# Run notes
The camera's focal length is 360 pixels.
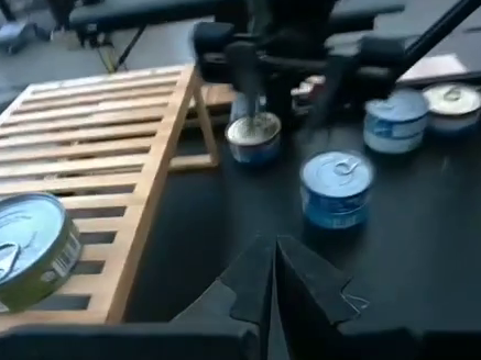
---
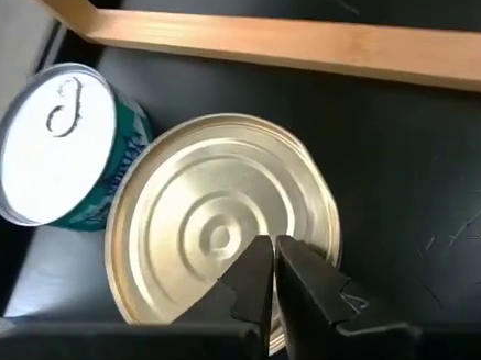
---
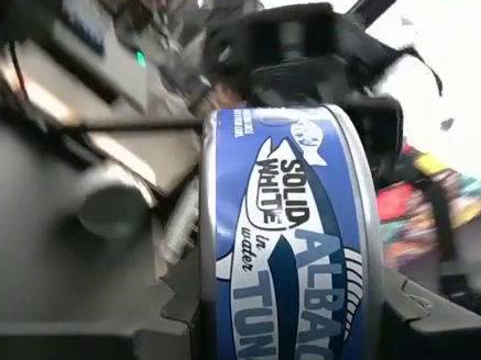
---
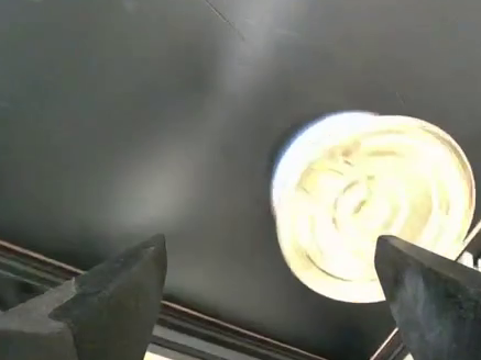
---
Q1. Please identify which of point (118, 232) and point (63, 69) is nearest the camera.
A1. point (63, 69)

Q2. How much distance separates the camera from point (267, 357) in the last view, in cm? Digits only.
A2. 21.3

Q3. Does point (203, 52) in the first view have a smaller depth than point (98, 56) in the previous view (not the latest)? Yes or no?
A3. yes

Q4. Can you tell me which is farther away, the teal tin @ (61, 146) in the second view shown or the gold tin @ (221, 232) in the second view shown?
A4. teal tin

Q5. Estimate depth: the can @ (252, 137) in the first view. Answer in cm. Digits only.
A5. 55.2

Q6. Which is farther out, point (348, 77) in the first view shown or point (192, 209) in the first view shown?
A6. point (192, 209) in the first view shown

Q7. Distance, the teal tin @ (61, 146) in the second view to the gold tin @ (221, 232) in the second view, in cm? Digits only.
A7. 10.1

